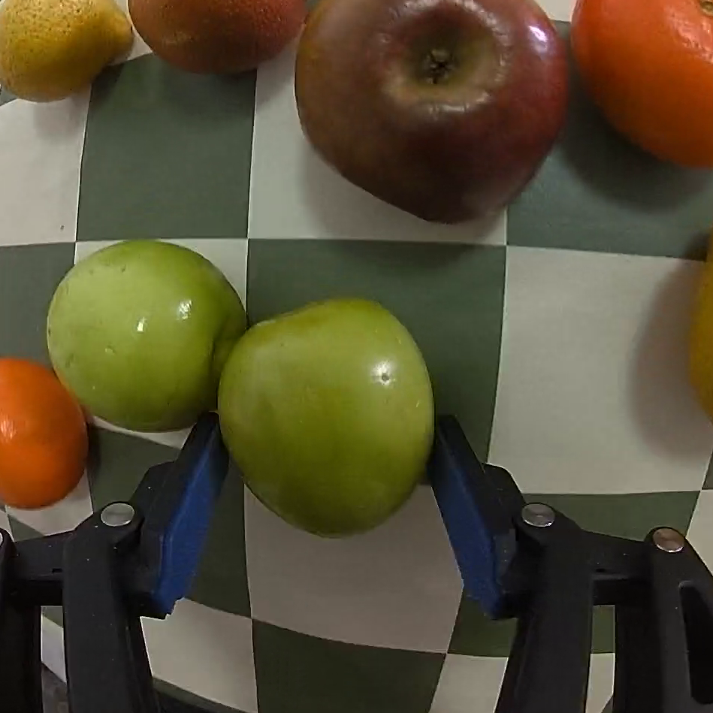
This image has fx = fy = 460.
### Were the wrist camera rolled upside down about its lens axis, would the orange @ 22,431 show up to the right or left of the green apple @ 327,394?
Right

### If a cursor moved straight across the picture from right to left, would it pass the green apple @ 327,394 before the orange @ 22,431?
Yes

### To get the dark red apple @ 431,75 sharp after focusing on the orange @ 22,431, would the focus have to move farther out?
No

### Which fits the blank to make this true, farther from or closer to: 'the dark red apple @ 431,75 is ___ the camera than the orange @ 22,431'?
Closer to

